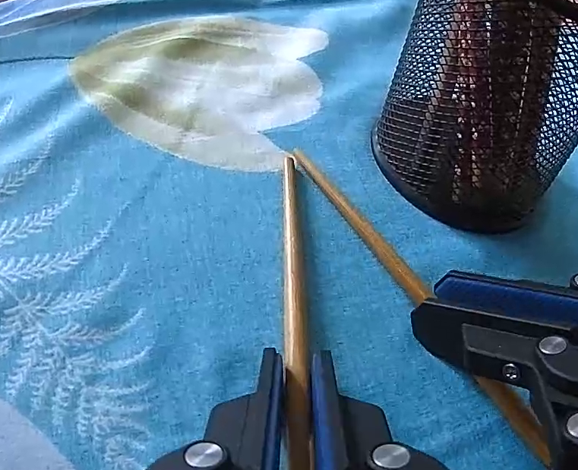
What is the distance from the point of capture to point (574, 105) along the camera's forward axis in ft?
0.42

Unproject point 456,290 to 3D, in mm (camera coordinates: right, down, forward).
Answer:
(51, 17, 137)

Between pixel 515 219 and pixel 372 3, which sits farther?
pixel 372 3

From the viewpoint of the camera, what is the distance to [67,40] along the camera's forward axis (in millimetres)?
213

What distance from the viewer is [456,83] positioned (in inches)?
5.58

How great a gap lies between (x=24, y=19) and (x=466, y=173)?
240mm

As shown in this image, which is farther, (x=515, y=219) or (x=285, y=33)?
(x=285, y=33)

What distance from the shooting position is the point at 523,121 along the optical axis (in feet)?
0.45

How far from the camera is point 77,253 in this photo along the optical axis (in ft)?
0.46

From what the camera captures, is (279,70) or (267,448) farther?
(279,70)

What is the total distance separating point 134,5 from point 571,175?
25.5 centimetres

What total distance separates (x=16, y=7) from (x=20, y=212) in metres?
0.16

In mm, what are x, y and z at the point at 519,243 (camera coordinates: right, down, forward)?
(93, 3, 173)

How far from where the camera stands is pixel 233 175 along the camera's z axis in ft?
0.57

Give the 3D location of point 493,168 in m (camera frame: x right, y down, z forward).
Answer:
(0.072, -0.024, 0.154)

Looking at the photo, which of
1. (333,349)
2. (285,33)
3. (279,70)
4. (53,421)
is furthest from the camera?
(285,33)

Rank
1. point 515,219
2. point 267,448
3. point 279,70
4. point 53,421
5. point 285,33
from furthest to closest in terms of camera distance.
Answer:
point 285,33 → point 279,70 → point 515,219 → point 53,421 → point 267,448

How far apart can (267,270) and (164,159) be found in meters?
0.06

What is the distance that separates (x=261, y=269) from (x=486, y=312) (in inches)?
2.76

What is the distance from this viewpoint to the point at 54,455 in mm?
102

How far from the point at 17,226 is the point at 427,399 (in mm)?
146

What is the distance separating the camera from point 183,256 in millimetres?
147

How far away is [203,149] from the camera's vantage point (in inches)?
7.03
